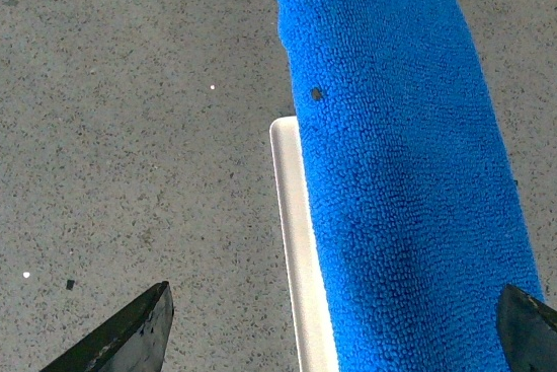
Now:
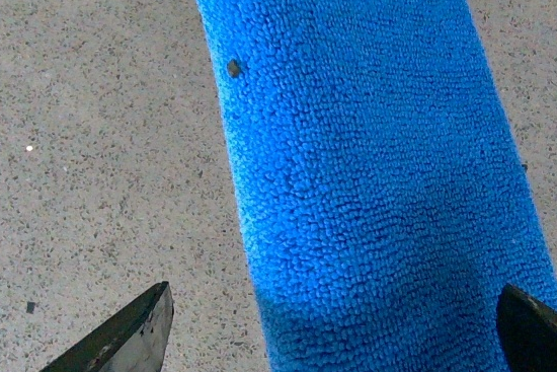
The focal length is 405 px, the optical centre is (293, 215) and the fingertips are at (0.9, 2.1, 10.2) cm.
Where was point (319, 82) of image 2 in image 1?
[378, 109]
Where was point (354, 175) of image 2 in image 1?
[401, 177]
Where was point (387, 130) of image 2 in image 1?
[421, 146]
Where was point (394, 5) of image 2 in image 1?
[426, 54]
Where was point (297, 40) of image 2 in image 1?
[363, 77]
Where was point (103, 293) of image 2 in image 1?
[138, 275]
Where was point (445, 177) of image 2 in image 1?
[459, 184]
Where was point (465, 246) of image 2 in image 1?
[473, 235]
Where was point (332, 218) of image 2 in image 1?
[386, 205]
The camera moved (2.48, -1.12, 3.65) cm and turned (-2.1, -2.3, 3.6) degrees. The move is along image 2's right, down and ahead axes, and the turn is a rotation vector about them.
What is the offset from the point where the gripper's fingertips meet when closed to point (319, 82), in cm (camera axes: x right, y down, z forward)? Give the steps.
Same point in image 1: (378, 109)
Lens distortion: small
With the camera's turn undone = (378, 109) rotated by (2.1, 2.3, -3.6) degrees = (389, 86)
Disparity in x = 389 - 319 = 70 px
Pixels from centre = 389 - 293 = 96 px
Depth = (focal length * move right - pixels from centre * move ahead) / disparity = (405 * 2.48 - 96 * 3.65) / 70 = (1004.4 - 350.4) / 70 = 654 / 70 = 9.3 cm
Right of the camera = (x - centre x) * depth / focal length = (319 - 293) * 9.3 / 405 = 0.6 cm
Down from the camera = (y - centre y) * depth / focal length = (82 - 215) * 9.3 / 405 = -3.1 cm
From the fingertips = (right, down, depth) - fingertips = (0.6, -3.1, 9.3) - (0.9, 2.1, 10.2) = (-0.3, -5.2, -0.9) cm
Between the fingers? no
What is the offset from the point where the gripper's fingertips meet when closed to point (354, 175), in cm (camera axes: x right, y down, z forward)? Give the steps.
Same point in image 1: (401, 177)
Lens distortion: small
With the camera's turn undone = (401, 177) rotated by (2.1, 2.3, -3.6) degrees = (416, 154)
Disparity in x = 416 - 354 = 62 px
Pixels from centre = 416 - 293 = 123 px
Depth = (focal length * move right - pixels from centre * move ahead) / disparity = (405 * 2.48 - 123 * 3.65) / 62 = (1004.4 - 448.95) / 62 = 555.45 / 62 = 9.0 cm
Right of the camera = (x - centre x) * depth / focal length = (354 - 293) * 9.0 / 405 = 1.4 cm
Down from the camera = (y - centre y) * depth / focal length = (175 - 215) * 9.0 / 405 = -0.9 cm
From the fingertips = (right, down, depth) - fingertips = (1.4, -0.9, 9.0) - (0.9, 2.1, 10.2) = (0.5, -3.0, -1.2) cm
Between the fingers? no
